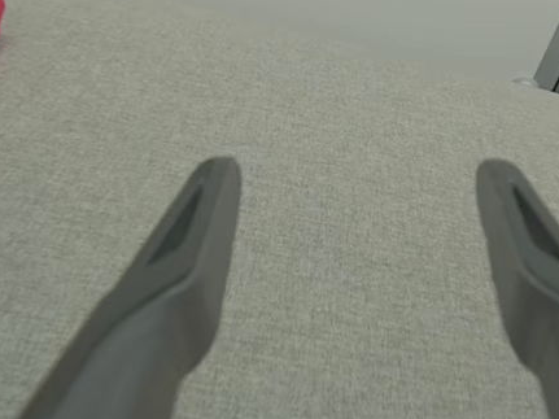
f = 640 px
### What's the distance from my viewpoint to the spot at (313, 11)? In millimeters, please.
About 710 mm

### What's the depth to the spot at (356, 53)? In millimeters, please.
About 404 mm

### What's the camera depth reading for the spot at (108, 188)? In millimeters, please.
About 256 mm

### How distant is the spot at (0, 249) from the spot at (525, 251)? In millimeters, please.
About 193 mm

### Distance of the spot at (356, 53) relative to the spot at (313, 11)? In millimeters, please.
About 330 mm

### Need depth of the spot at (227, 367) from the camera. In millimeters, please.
About 206 mm

